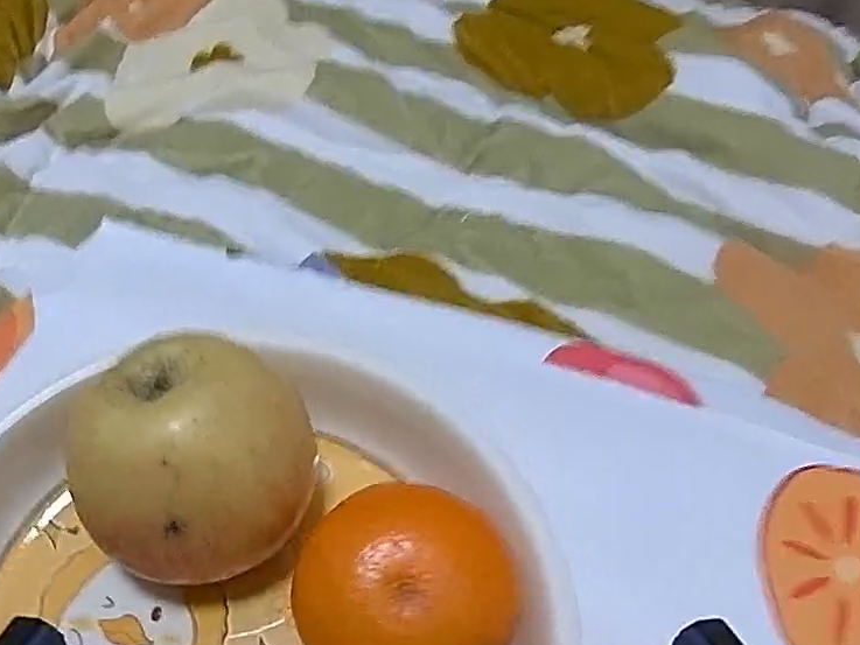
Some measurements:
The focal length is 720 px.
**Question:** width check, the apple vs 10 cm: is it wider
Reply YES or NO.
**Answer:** NO

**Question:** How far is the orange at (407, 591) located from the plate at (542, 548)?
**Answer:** 4.4 cm

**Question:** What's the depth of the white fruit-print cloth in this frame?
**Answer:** 21.7 cm

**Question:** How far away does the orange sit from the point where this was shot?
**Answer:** 16.4 cm

